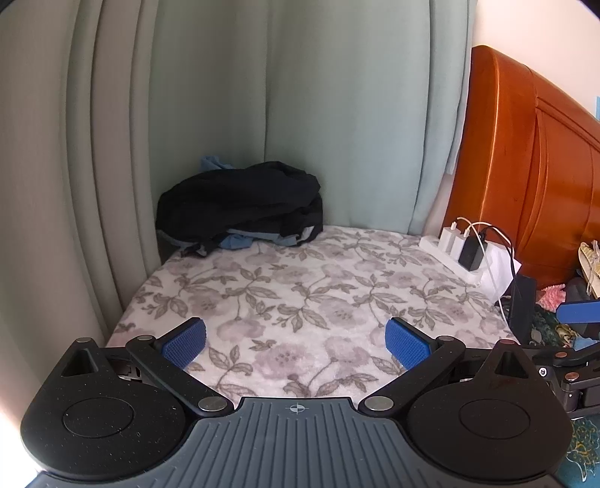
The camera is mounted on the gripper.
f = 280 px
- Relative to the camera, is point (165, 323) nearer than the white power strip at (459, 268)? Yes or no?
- Yes.
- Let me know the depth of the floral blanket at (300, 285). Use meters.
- The floral blanket at (300, 285) sits about 0.478 m away.
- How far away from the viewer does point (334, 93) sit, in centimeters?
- Approximately 55.0 cm.
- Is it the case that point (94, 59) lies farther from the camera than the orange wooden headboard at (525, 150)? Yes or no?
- No.
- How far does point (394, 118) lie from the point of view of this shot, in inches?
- Estimated at 21.8 in.
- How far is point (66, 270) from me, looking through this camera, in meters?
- Depth: 0.245 m.
